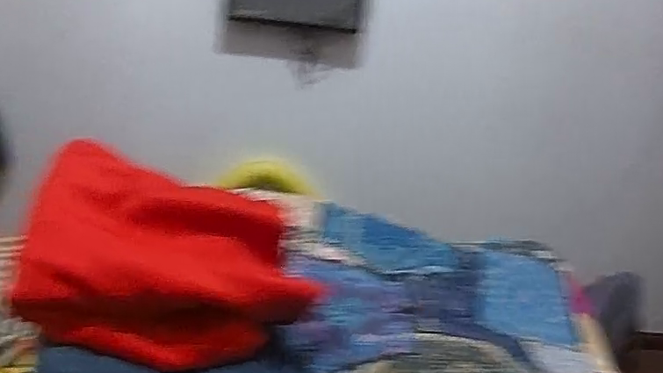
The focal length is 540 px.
Operator: Quick check: width of the red garment @ x=149, y=268? A rough figure will do.
Robot: 0.25 m
